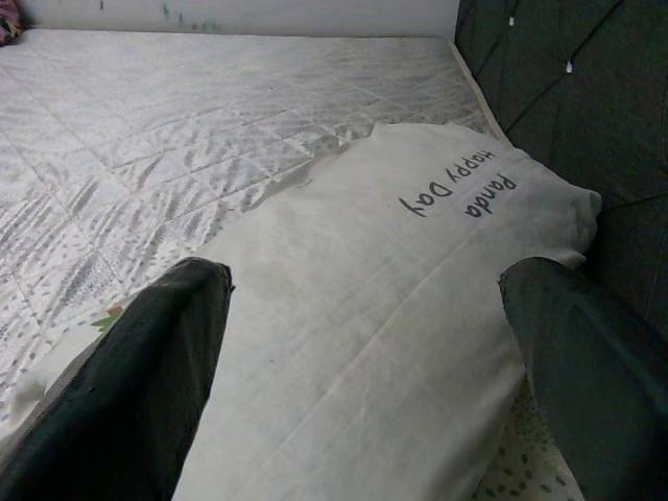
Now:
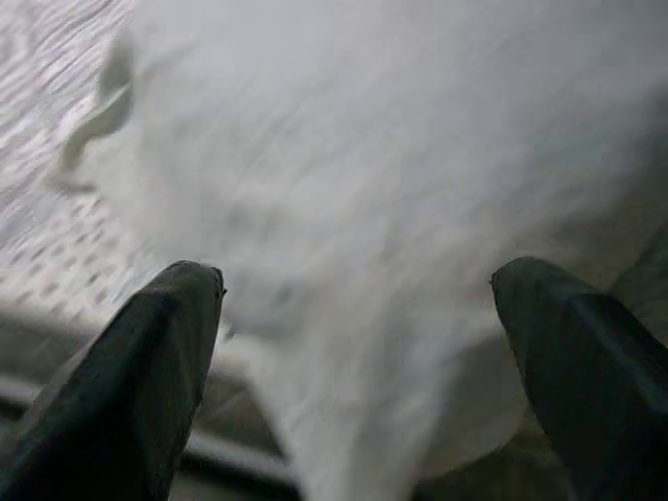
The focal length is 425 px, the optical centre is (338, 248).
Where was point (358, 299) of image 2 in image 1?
out of view
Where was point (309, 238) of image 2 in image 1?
out of view
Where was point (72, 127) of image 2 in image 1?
out of view
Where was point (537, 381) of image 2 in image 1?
on the gripper
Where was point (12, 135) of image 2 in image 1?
out of view
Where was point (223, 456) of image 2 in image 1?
out of view
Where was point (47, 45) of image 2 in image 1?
out of view
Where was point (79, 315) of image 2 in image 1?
out of view
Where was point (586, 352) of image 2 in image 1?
on the gripper
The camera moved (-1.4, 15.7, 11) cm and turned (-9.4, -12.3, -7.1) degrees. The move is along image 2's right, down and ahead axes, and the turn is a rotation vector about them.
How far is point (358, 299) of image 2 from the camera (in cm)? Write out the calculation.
Same point in image 1: out of view, so can't triangulate
Depth by eye ≈ 13.4 cm
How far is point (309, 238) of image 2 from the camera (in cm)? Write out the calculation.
Same point in image 1: out of view, so can't triangulate
Depth by eye ≈ 14.7 cm
